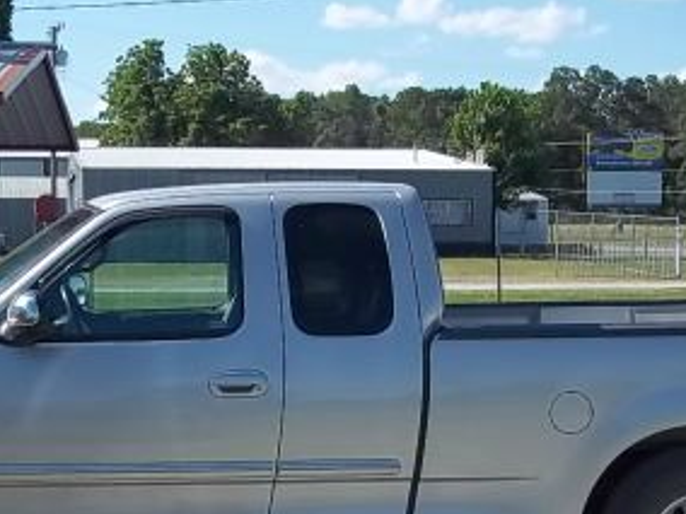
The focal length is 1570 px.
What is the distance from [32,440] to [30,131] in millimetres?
13579

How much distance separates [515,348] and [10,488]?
2180 mm

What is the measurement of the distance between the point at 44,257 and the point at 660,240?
4227 cm

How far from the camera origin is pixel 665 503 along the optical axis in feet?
22.1

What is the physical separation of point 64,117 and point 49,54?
3473mm

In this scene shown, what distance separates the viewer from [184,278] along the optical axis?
672 centimetres

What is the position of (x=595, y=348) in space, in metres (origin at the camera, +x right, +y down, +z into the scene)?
(1.05, 0.39, 6.69)

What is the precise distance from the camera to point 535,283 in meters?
39.0

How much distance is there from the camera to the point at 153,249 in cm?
665

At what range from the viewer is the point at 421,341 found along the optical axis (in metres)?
6.60

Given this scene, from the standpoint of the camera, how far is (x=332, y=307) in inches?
261

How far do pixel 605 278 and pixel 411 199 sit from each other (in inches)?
1366

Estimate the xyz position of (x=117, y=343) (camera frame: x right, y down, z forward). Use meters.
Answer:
(-0.93, 0.36, 6.43)

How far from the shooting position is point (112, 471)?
6359 millimetres

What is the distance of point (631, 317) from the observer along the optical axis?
827 centimetres

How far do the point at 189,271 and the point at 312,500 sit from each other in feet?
3.64

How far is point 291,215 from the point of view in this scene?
266 inches

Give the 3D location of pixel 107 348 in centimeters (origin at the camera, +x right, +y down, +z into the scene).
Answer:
(-97, 38, 642)
